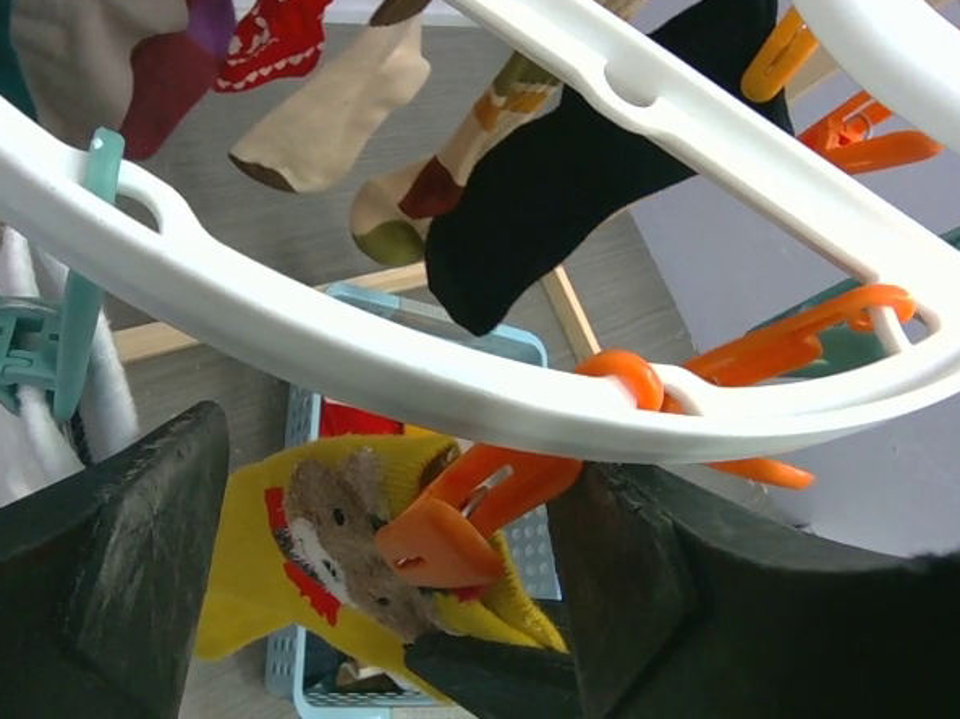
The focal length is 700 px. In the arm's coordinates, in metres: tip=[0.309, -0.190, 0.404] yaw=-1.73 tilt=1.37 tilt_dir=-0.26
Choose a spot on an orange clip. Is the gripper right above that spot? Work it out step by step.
Orange clip: pixel (434, 544)
Going straight down, the gripper lands at: (110, 599)
Error right in the picture ≈ 0.006 m
Error up in the picture ≈ -0.027 m, ignoring height (the point only appears above the landing spot because of the viewpoint)
Picture right, in the arm's axes = (cos(yaw), sin(yaw)) = (cos(-1.73), sin(-1.73)) = (-0.159, -0.987)
Picture up, in the arm's axes = (-sin(yaw), cos(yaw)) = (0.987, -0.159)
Move = error right × picture right + error up × picture up = 0.006 × (-0.159, -0.987) + (-0.027) × (0.987, -0.159) = (-0.028, -0.002) m
Goal = tip + move = (0.309, -0.190) + (-0.028, -0.002) = (0.281, -0.192) m
Distance to move = √((-0.028)² + (-0.002)²) = 0.028 m
Lined up (within 0.02 m)? 0.028 ≥ 0.02, so no
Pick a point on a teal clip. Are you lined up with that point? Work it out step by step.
Teal clip: pixel (18, 339)
Going straight down, the gripper lands at: (110, 599)
Error right in the picture ≈ -0.071 m
Error up in the picture ≈ 0.006 m
Picture right, in the arm's axes = (cos(yaw), sin(yaw)) = (cos(-1.73), sin(-1.73)) = (-0.159, -0.987)
Picture up, in the arm's axes = (-sin(yaw), cos(yaw)) = (0.987, -0.159)
Move = error right × picture right + error up × picture up = -0.071 × (-0.159, -0.987) + 0.006 × (0.987, -0.159) = (0.017, 0.069) m
Goal = tip + move = (0.309, -0.190) + (0.017, 0.069) = (0.326, -0.121) m
Distance to move = √(0.017² + 0.069²) = 0.071 m
Lined up (within 0.02 m)? 0.071 ≥ 0.02, so no
